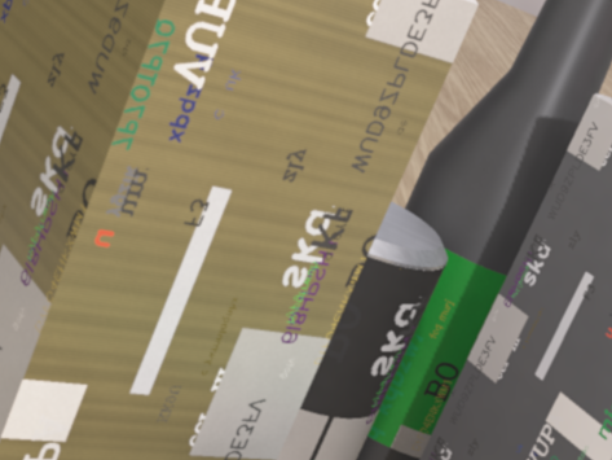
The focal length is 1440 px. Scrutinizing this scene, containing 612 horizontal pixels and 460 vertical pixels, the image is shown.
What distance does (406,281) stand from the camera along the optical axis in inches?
17.92

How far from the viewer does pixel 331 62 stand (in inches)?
11.32

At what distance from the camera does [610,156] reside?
43.0 cm

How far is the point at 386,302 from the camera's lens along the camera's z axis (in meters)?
0.455

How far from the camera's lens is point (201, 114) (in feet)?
0.908

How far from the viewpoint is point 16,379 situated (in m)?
0.285

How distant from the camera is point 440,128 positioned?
138.9 centimetres
